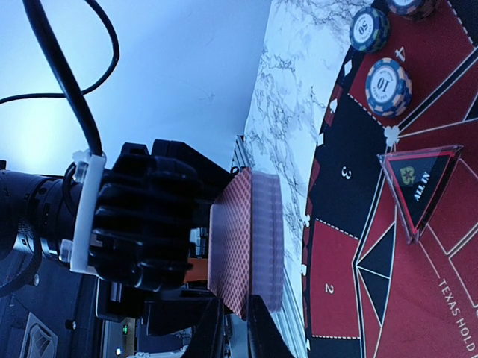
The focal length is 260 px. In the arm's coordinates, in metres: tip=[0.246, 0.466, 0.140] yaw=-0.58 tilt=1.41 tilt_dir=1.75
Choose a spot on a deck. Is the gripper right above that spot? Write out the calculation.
Deck: pixel (254, 239)
Spot straight below the gripper: (430, 273)
Error right in the image ≈ 0.001 m
Error up in the image ≈ 0.028 m
Image right, in the arm's axes = (cos(yaw), sin(yaw)) = (cos(-0.58), sin(-0.58)) = (0.836, -0.548)
Image up, in the arm's axes = (-sin(yaw), cos(yaw)) = (0.548, 0.836)
Move = error right × image right + error up × image up = 0.001 × (0.836, -0.548) + 0.028 × (0.548, 0.836) = (0.016, 0.023) m
Target = tip + move = (0.246, 0.466) + (0.016, 0.023) = (0.262, 0.489) m
Distance to move = √(0.016² + 0.023²) = 0.028 m
Lined up (within 0.02 m)? 0.028 ≥ 0.02, so no
